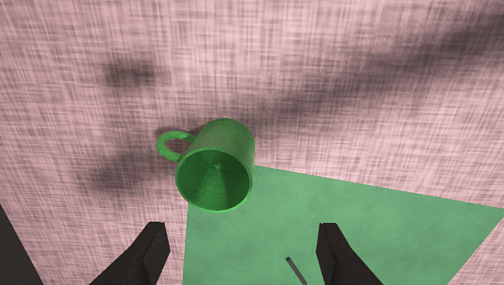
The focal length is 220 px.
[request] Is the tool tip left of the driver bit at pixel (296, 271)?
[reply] yes
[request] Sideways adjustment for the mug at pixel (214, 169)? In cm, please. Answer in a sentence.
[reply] With respect to the gripper tips, the lateral displacement of the mug at pixel (214, 169) is 5.2 centimetres to the left.
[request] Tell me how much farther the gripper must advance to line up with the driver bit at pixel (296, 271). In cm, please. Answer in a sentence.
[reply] The remaining forward travel before the fingers are even with the driver bit at pixel (296, 271) is 18.1 centimetres.
